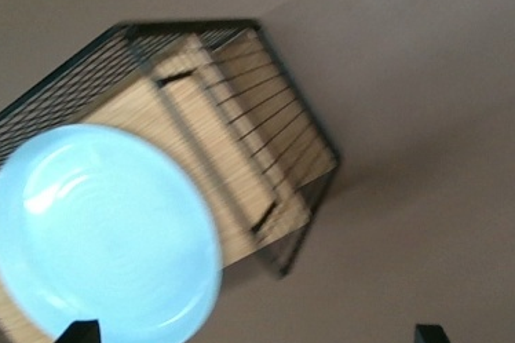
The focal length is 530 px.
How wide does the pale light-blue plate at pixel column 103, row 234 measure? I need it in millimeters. 173 millimeters
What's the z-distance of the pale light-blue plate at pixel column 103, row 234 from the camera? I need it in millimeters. 369 millimeters
